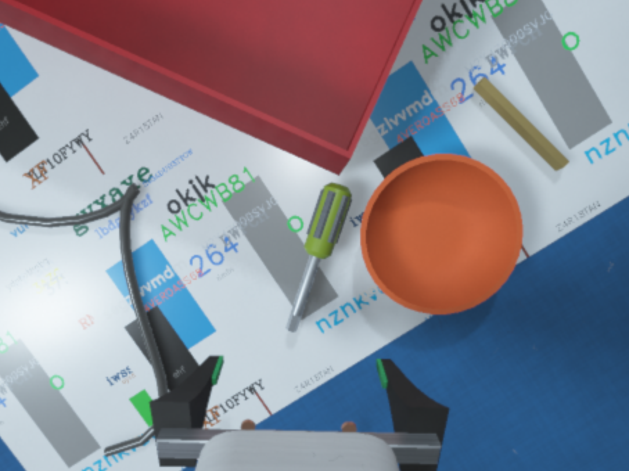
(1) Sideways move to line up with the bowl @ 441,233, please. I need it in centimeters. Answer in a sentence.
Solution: For the fingers to line up with the bowl @ 441,233, the hand should shift 7.8 centimeters right.
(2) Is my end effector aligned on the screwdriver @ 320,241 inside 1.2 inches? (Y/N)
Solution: N
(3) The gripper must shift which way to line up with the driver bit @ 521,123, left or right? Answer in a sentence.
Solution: The lateral correction needed for the driver bit @ 521,123 is to the right.
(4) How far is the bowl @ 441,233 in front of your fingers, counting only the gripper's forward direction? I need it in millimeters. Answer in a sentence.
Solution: The gripper's remaining advance to be level with the bowl @ 441,233 is 49 millimeters.
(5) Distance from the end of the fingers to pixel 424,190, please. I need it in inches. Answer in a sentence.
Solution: The gap between the jaw tips and pixel 424,190 is about 4.4 inches.
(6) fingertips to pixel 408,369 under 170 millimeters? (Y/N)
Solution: Y
